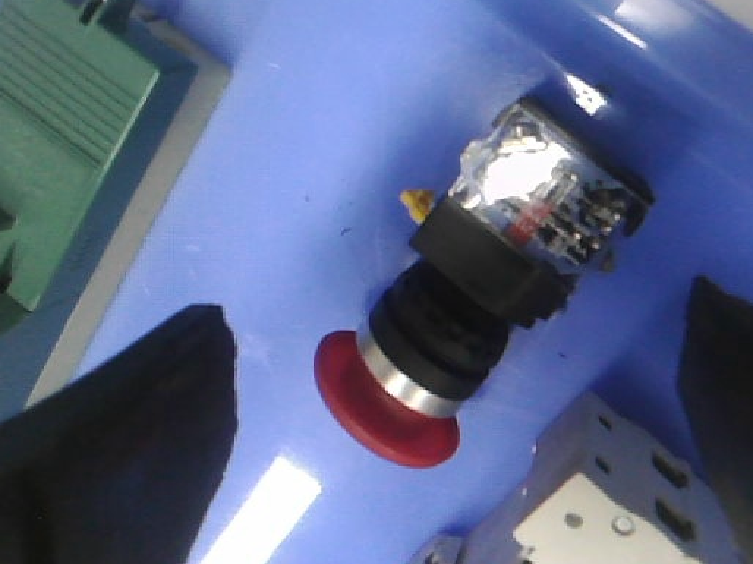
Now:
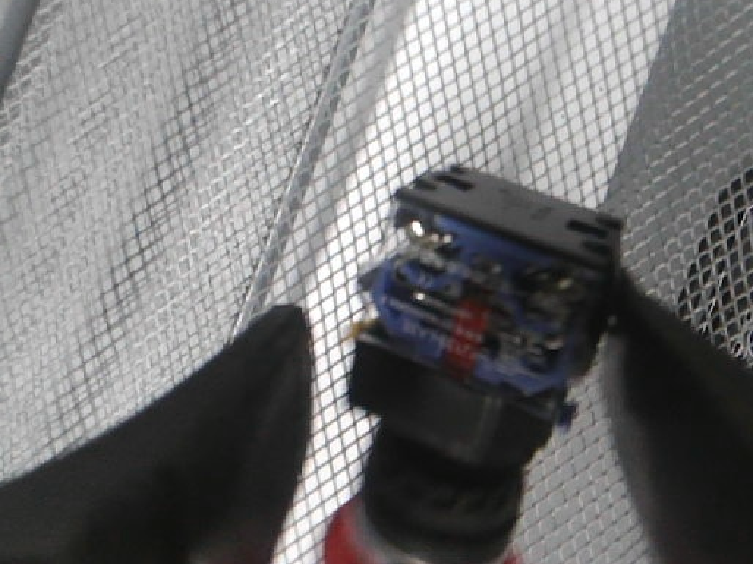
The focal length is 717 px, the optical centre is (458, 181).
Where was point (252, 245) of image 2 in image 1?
out of view
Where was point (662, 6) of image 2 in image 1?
out of view
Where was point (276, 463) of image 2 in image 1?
on the gripper
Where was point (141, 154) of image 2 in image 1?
out of view
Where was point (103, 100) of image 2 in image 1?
out of view
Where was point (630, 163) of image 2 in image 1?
out of view
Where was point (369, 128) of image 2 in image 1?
out of view
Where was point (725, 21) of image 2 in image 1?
out of view
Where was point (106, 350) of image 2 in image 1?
out of view
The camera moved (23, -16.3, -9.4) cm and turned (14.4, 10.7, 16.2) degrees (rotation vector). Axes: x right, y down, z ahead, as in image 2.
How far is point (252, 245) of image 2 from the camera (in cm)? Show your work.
Same point in image 1: out of view, so can't triangulate
Estimated depth ≈ 24.8 cm
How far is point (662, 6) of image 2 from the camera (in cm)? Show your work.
Same point in image 1: out of view, so can't triangulate
Estimated depth ≈ 24.3 cm
